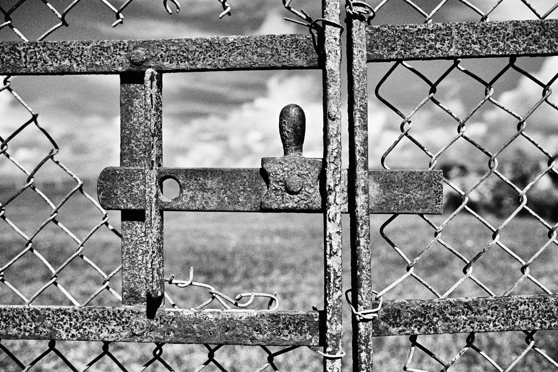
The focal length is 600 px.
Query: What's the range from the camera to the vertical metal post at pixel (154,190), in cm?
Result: Somewhere near 72.5 centimetres.
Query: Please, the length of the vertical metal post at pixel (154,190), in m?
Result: 0.300 metres.
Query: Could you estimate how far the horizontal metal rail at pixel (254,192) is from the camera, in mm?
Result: Somewhere near 732 millimetres.
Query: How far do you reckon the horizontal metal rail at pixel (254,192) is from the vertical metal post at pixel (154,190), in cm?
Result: The distance is about 12.1 centimetres.
